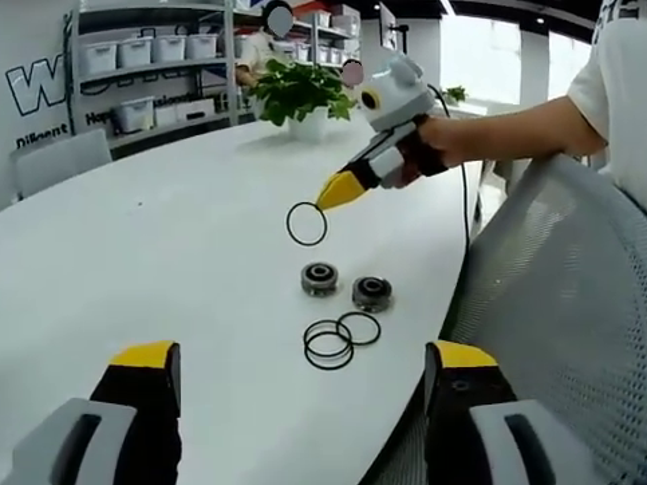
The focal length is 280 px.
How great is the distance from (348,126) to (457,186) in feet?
2.581

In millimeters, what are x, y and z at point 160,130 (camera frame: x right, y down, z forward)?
(-1366, -909, 1951)

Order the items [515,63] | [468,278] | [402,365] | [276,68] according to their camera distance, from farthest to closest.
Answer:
[515,63] → [276,68] → [468,278] → [402,365]

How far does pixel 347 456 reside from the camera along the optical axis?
161mm

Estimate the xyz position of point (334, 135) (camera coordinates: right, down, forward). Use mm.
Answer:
(43, -409, 1041)

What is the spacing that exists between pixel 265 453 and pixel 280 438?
0.055 ft

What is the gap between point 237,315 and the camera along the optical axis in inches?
11.09

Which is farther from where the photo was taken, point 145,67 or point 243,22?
point 243,22

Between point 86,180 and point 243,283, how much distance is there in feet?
2.764

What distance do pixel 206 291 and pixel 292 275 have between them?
0.344 feet

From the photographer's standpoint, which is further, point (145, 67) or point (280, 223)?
point (145, 67)

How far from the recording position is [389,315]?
284 millimetres

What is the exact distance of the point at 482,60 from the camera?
402.2cm

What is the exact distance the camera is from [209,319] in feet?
0.899

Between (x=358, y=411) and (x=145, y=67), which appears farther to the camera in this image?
(x=145, y=67)

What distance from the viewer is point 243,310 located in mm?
288

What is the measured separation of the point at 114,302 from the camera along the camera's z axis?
0.910 feet

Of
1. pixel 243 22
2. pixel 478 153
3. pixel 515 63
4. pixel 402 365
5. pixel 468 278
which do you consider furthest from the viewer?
pixel 515 63

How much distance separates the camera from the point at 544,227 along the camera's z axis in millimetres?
236

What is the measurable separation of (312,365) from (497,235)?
11.21 inches

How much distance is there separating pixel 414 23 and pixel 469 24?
3.866ft

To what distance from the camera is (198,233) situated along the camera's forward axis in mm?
419

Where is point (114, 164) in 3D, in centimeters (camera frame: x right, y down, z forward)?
(-80.3, -28.3, 84.4)
